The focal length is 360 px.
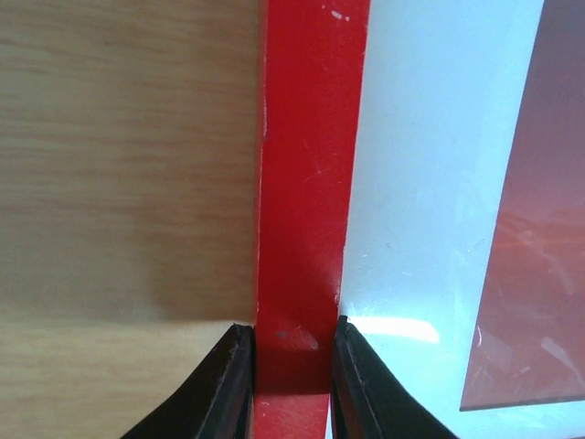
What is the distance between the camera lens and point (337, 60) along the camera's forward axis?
7.1 cm

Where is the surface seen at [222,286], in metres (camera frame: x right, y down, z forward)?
(-0.019, 0.020, 0.104)

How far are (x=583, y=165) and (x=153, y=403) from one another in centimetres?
15.4

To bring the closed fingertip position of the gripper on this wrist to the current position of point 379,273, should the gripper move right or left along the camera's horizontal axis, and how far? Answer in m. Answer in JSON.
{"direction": "right", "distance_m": 0.027}

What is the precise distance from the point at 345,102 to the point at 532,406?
0.143 metres

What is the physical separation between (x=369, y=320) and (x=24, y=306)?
9.9 cm

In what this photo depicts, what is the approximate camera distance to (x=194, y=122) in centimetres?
9.0

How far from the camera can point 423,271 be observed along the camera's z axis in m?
0.112

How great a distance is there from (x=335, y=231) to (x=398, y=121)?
39 millimetres

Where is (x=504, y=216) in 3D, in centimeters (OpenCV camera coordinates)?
(6.7, 0.0, 11.2)

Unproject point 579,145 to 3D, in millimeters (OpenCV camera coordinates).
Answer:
(89, -22, 109)

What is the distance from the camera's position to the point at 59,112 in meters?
0.084

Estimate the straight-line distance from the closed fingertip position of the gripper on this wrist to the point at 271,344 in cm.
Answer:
1.1

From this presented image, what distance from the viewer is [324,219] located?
3.14 inches

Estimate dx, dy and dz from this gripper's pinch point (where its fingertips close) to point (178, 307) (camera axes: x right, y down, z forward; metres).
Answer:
(-0.033, -0.008, 0.008)

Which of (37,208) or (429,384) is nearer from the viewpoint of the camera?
(37,208)

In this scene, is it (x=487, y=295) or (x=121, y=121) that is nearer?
(x=121, y=121)

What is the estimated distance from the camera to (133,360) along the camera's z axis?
10.5 centimetres

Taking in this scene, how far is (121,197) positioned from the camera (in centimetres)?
9.2

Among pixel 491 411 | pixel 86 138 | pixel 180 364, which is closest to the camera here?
pixel 86 138

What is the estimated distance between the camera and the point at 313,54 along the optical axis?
7.1 cm

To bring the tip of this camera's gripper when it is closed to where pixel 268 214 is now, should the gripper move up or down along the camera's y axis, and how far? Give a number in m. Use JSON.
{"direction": "up", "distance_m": 0.034}

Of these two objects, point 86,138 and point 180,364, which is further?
point 180,364

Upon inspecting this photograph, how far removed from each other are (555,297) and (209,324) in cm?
11.8

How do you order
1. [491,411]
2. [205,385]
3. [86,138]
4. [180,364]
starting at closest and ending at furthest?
[205,385] < [86,138] < [180,364] < [491,411]

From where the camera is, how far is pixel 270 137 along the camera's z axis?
7.4 cm

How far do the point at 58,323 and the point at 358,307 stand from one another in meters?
0.087
